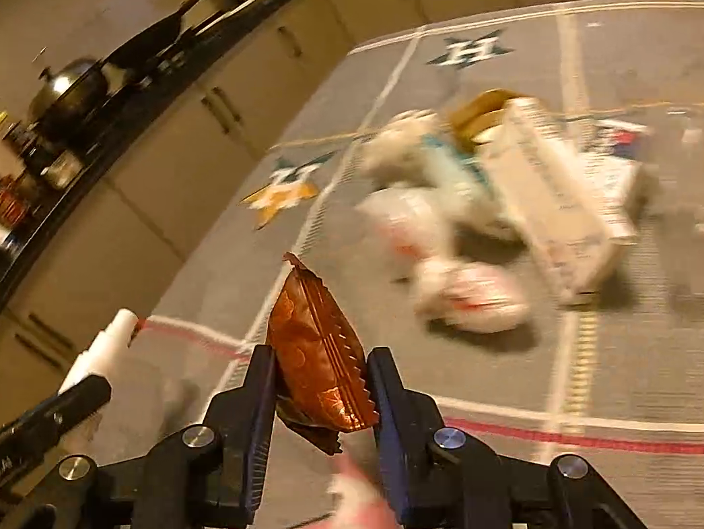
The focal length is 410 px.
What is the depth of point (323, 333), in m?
0.114
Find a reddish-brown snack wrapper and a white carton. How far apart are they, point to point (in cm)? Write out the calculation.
Reddish-brown snack wrapper: pixel (318, 364), depth ≈ 10.8 cm
White carton: pixel (554, 203), depth ≈ 18.5 cm
Offset across the image ≈ 13.3 cm
Depth offset = 18.5 - 10.8 = 7.7 cm
Total distance = sqrt(offset across the image^2 + depth offset^2) = sqrt(13.3^2 + 7.7^2) = 15.4 cm
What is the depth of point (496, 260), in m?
0.230
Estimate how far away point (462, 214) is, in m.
0.211
